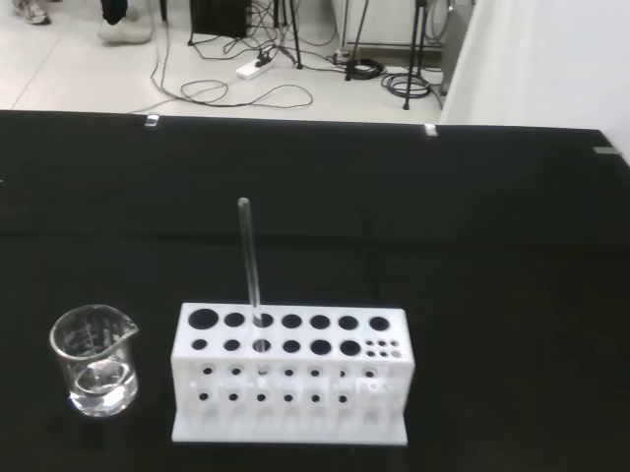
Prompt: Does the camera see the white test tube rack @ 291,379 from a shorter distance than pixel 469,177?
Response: yes

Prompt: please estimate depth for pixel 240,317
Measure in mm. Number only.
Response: 606

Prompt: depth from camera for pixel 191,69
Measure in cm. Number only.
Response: 294.0

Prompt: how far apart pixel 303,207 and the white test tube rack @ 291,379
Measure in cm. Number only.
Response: 35.7

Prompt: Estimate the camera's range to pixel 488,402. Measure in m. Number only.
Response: 0.648

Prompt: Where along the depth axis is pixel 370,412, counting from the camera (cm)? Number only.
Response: 60.4

